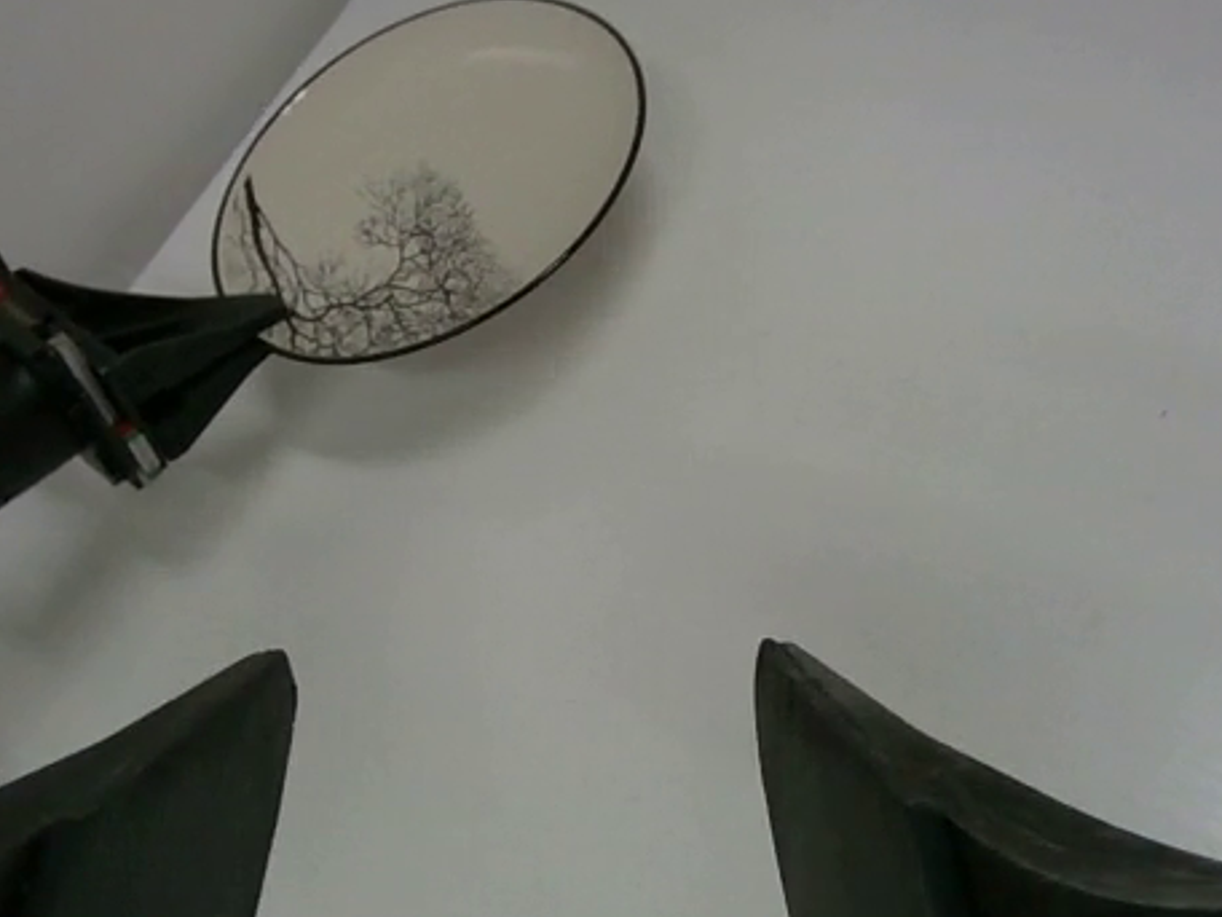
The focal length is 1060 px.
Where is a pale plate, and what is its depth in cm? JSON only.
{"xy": [451, 159], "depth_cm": 48.9}
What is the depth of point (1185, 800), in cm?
28.6
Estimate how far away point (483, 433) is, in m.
0.469
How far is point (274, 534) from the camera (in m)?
0.501
